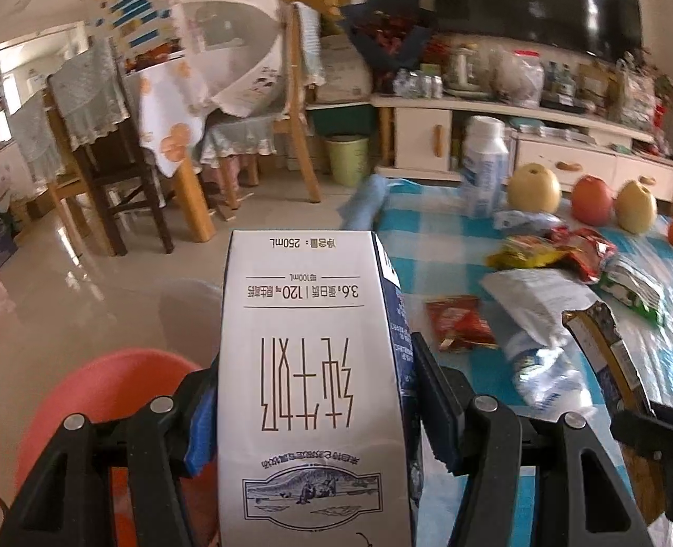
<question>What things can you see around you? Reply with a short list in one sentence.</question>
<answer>I can see a carton, a white bottle, some fruit, crumpled wrappers, a checked cloth, wooden chairs, a cabinet and a green bin.</answer>
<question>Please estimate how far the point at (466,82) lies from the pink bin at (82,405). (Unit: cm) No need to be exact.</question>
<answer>148</answer>
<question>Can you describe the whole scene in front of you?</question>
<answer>I'm in a home interior, with a white and blue carton held upside down between black gripper fingers. Beside it is a surface covered with a blue and white checked cloth, holding fruit, wrappers and a white bottle. Behind are wooden chairs, a table with a patterned cloth, and a long cabinet with many items on top.</answer>
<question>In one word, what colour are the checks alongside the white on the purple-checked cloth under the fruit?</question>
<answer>Blue</answer>
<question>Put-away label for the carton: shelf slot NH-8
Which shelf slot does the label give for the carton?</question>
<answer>The label gives shelf slot NH-8 for the carton.</answer>
